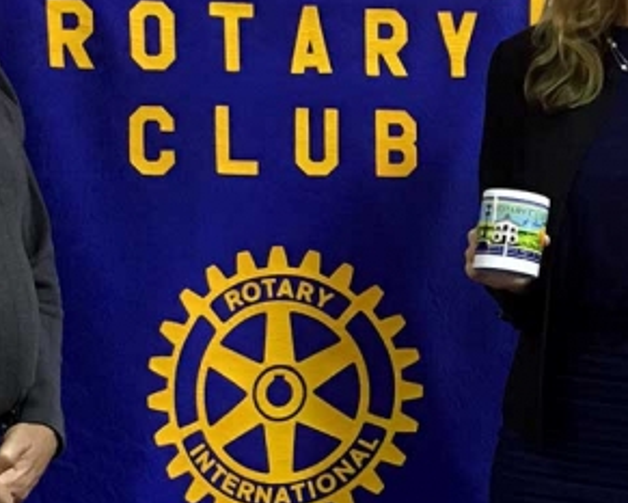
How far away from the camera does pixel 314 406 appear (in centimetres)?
208

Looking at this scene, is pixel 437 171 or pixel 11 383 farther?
pixel 437 171

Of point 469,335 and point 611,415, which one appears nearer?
point 611,415

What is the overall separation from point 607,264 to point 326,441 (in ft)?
2.19

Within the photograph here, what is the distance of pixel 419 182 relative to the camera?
207 cm

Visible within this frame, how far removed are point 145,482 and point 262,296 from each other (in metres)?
0.35

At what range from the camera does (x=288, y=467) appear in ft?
6.83

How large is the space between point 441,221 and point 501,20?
35 centimetres

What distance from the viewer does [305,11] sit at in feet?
6.69

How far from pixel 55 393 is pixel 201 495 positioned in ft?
1.36

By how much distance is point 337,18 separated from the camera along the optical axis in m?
2.05

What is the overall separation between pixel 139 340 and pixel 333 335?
0.31 m

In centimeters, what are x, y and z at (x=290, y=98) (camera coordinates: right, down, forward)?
(-4, -25, 205)

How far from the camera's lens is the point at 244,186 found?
2.05 meters

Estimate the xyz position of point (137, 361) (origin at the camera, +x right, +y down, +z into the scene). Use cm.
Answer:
(-28, 18, 204)

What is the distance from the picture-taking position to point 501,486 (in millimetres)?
1750

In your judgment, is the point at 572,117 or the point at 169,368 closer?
the point at 572,117

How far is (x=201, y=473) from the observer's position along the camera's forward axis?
6.78ft

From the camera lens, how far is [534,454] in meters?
1.70

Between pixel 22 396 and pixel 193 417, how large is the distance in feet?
1.38

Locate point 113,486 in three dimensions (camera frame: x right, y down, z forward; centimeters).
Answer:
(-32, 38, 205)
